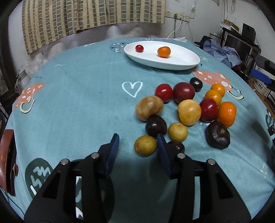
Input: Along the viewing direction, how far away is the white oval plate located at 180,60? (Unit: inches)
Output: Approximately 12.5 inches
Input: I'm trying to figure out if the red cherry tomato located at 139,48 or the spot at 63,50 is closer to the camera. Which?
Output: The red cherry tomato located at 139,48
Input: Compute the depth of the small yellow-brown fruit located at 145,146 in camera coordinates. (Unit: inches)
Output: Approximately 4.4 inches
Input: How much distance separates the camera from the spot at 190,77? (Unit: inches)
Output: Approximately 9.6 inches
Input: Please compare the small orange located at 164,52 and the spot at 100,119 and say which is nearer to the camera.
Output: The spot at 100,119
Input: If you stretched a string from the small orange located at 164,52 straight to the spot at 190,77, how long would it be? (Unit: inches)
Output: Approximately 4.9 inches
